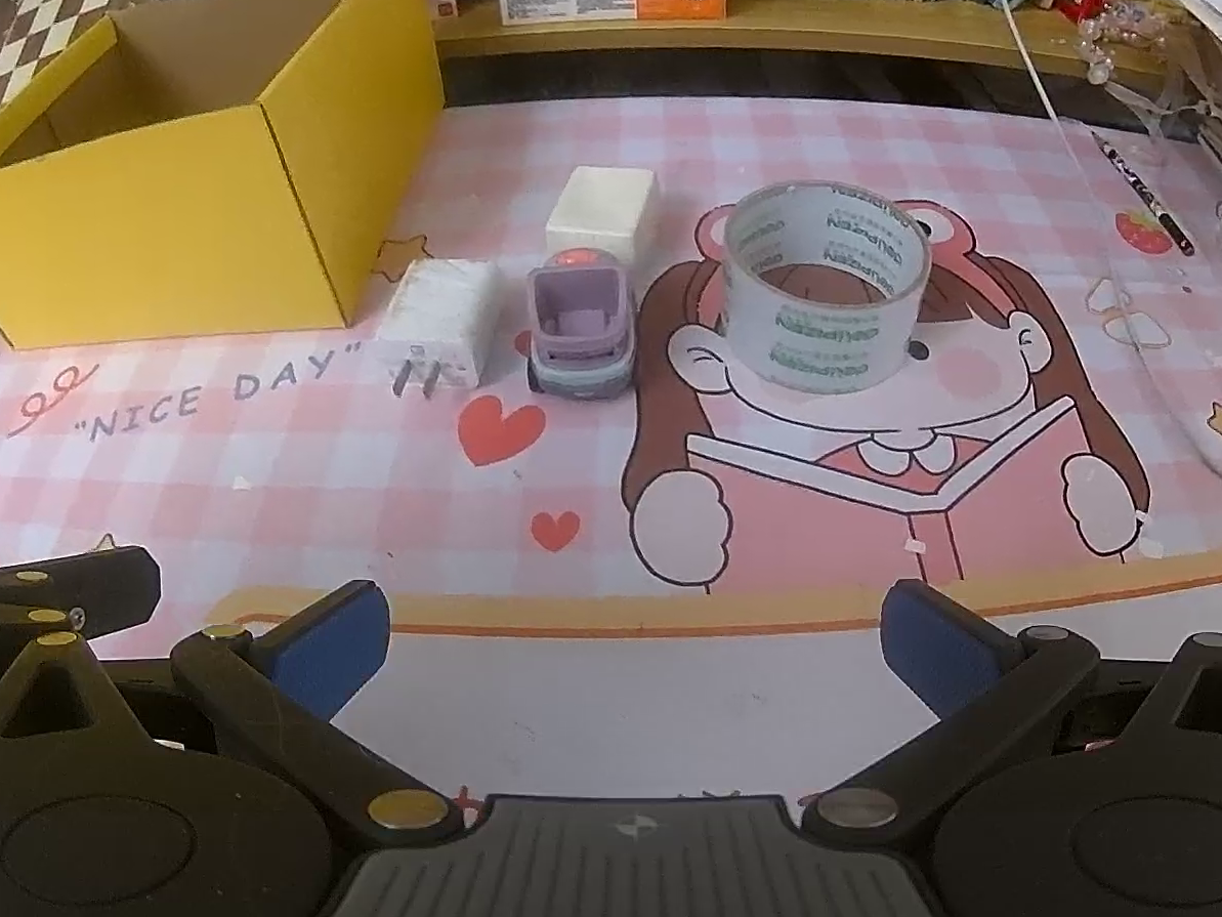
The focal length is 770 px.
the open yellow cardboard box/the pen closer to camera: The open yellow cardboard box
the white block/the purple toy car closer to camera: The purple toy car
the white plug charger aperture needed: 48 millimetres
the white plug charger depth (from camera): 289 millimetres
Euclidean the open yellow cardboard box at x=176, y=205–the white block at x=604, y=212: 185 millimetres
